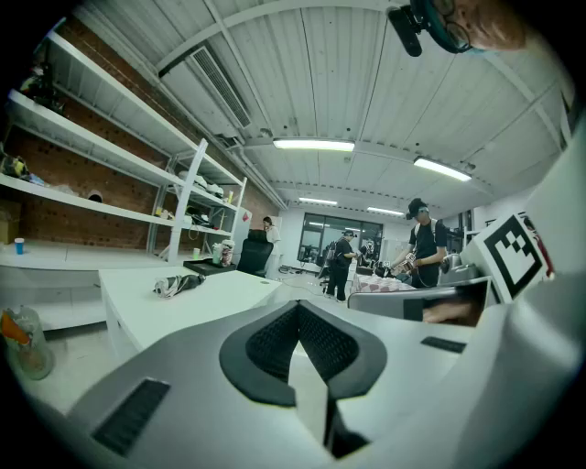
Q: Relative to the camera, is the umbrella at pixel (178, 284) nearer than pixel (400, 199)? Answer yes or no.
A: yes
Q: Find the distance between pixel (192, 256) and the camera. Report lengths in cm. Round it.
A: Depth: 163 cm.
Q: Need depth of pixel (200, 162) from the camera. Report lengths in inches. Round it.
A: It's 59 in away.
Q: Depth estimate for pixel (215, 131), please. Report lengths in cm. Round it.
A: Somewhere near 174 cm.
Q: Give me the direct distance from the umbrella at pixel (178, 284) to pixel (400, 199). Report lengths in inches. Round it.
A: Approximately 191 in.
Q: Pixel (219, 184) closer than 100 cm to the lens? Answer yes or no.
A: no
